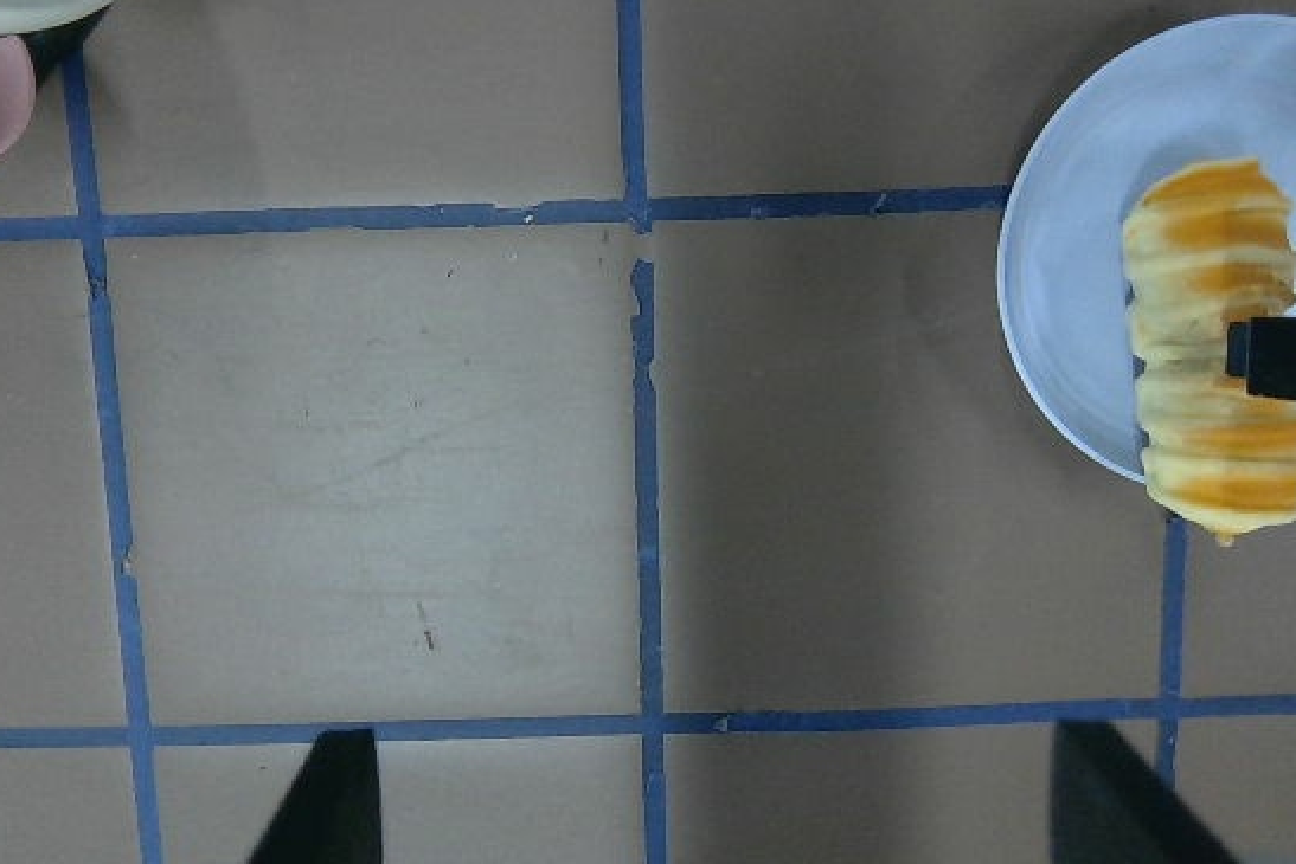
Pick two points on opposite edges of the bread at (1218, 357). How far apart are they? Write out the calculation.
Physical size ~ 15.2 cm
Edge pixels: (1201, 162), (1234, 537)
Apparent size = sqrt((1234 - 1201)**2 + (537 - 162)**2) = 376 px
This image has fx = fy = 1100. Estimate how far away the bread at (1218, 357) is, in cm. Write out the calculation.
Distance = focal length * physical size / apparent size = 1100 * 15.2 / 376 = 44.5 cm
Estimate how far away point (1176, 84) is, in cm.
46.1
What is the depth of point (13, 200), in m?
0.479
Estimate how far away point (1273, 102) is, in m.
0.467
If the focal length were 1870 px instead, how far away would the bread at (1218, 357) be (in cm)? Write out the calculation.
Distance = focal length * physical size / apparent size = 1870 * 15.2 / 376 = 75.6 cm
